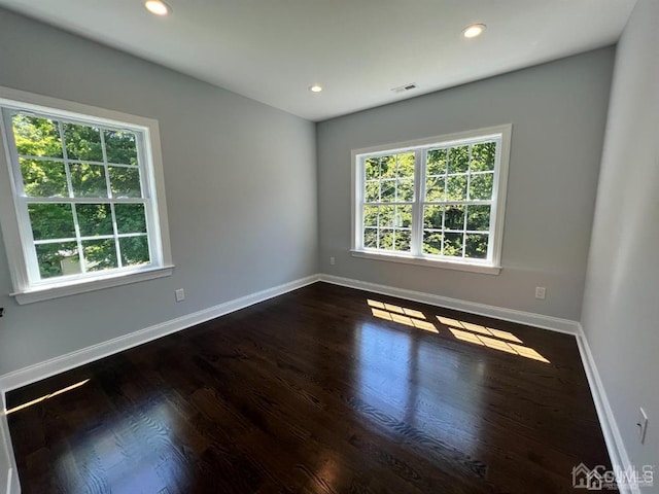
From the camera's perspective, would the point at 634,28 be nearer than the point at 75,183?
Yes

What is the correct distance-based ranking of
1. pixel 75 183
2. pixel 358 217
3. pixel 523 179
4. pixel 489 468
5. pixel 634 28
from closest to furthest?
1. pixel 489 468
2. pixel 634 28
3. pixel 75 183
4. pixel 523 179
5. pixel 358 217

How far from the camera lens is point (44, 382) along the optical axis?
2.03m

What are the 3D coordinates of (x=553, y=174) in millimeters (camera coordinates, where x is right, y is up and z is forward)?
(2185, 708, 2604)

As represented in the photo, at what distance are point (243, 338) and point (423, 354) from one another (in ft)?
5.69

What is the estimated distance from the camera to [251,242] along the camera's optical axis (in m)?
3.55

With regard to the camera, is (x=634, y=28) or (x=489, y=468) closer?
(x=489, y=468)

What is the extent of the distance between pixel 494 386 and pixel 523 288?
1409 millimetres

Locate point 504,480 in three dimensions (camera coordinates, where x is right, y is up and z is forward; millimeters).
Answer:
(832, -1111, 1271)

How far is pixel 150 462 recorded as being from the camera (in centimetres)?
139

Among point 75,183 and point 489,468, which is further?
point 75,183

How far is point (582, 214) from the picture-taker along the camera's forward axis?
2514 millimetres

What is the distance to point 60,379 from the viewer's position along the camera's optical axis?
2.07 m

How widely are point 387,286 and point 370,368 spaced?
184 cm

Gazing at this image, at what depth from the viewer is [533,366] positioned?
2.15 meters

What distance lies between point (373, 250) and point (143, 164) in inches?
118

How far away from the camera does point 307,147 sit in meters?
4.21

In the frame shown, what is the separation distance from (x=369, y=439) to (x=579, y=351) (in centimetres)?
216

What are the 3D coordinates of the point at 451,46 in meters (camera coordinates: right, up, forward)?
(1.03, 1.69, 2.25)

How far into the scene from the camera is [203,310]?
3090mm

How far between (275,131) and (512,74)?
9.10 feet

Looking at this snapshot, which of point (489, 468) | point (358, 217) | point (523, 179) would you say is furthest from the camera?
point (358, 217)

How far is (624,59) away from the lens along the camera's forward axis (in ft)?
6.42
